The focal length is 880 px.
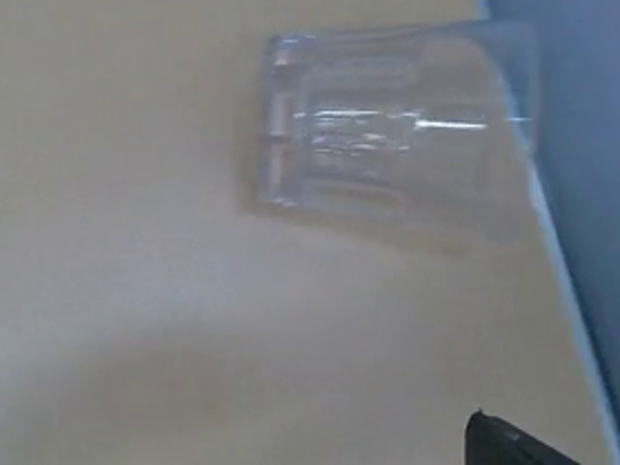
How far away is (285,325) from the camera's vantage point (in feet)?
0.926

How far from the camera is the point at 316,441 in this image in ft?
0.914

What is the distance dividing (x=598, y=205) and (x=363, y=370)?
88mm

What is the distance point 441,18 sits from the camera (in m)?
0.309

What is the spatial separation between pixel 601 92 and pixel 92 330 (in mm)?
166

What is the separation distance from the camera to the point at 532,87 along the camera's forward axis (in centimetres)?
29.0

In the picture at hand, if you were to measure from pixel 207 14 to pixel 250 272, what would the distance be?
0.085 m

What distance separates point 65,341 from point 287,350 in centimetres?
7.0

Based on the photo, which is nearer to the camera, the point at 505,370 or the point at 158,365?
the point at 158,365

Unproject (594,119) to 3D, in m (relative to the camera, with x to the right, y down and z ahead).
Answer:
(0.082, -0.032, 0.268)

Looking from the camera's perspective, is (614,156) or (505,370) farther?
(505,370)

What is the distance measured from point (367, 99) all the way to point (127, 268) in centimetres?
9.7

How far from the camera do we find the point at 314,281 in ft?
0.939

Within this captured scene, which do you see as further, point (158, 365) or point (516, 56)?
point (516, 56)

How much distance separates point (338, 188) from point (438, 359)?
2.56 inches

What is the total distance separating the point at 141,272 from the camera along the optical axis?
275 millimetres

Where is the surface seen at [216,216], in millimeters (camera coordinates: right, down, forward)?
(-30, -4, 283)

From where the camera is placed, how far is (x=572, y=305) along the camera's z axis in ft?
0.991

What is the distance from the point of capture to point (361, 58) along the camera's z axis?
0.300m

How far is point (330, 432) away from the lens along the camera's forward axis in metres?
0.280

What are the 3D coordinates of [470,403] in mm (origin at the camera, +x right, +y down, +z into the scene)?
(52, 57, 291)
